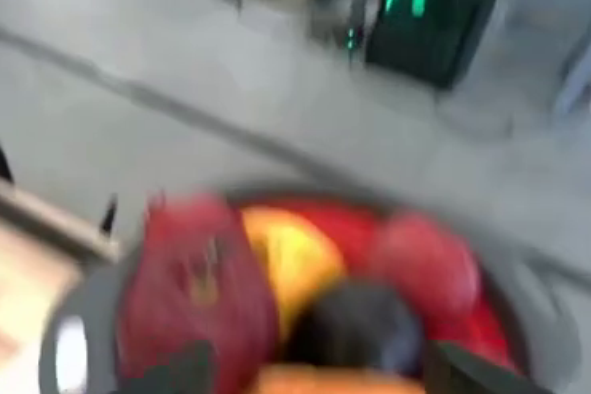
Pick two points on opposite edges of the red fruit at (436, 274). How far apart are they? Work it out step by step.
True span ≈ 5.6 cm
Edges: (380, 230), (473, 303)
Span in the image = √((473 - 380)² + (303 - 230)²) = 118 px
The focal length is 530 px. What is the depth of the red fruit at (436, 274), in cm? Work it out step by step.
Depth = focal length · true span / span in the image = 530 · 5.6 / 118 = 25.2 cm
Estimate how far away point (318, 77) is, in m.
2.528
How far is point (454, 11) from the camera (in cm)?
239.0
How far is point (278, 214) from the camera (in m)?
0.289
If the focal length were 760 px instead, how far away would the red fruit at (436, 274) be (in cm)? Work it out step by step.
Depth = focal length · true span / span in the image = 760 · 5.6 / 118 = 36.1 cm
